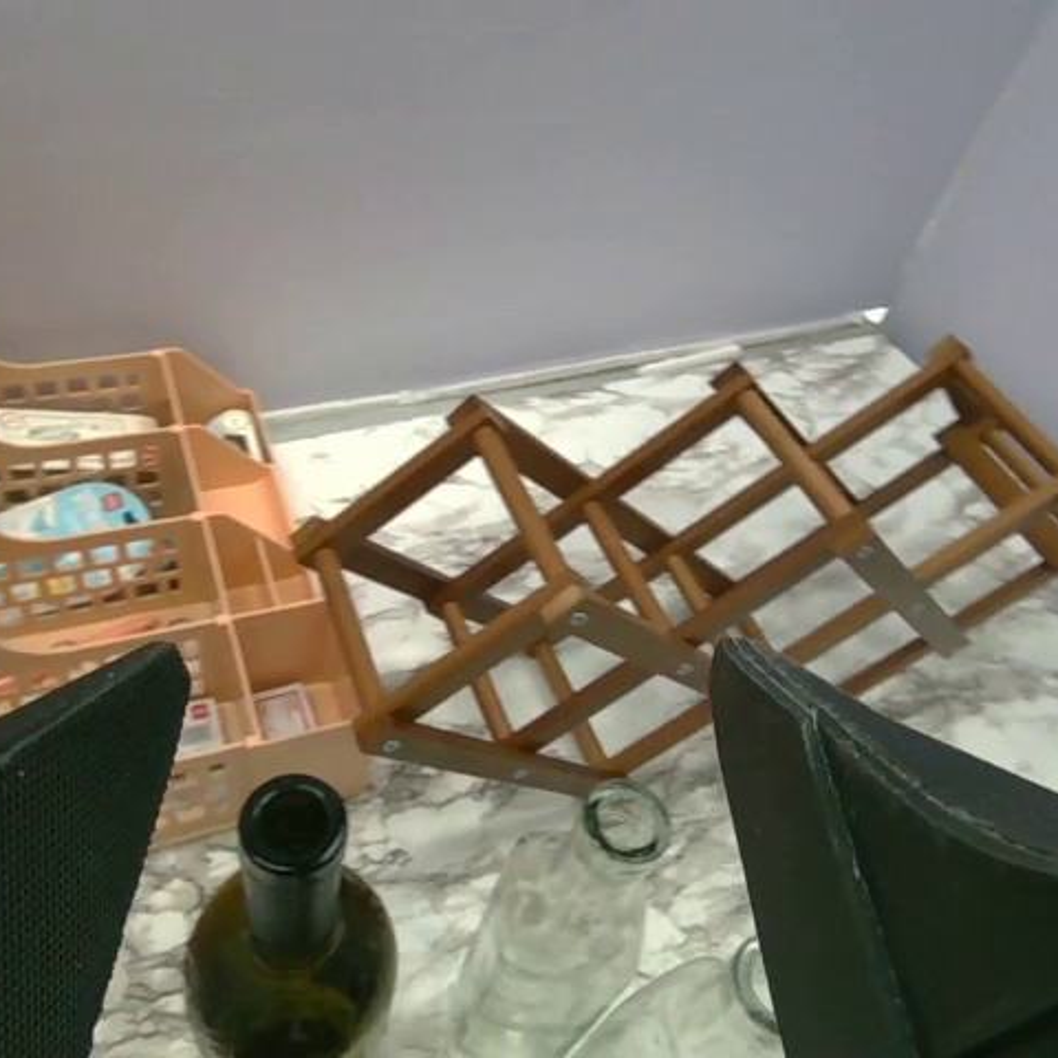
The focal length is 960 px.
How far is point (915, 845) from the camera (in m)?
0.082
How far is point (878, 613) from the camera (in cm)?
53.5
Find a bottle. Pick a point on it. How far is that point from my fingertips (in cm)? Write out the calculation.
Where the fingertips would meet: pixel (445, 661), depth ≈ 14.9 cm
Bottle: pixel (292, 953), depth ≈ 28.8 cm
Ahead = object depth − fingertip depth = 28.8 − 14.9 = 13.9 cm
Right of the fingertips ≈ -5.3 cm
Down from the fingertips ≈ 10.6 cm
Total distance = √(ahead² + right² + down²) = √(13.9² + (-5.3)² + 10.6²) = 18.3 cm
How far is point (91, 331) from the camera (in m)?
0.658
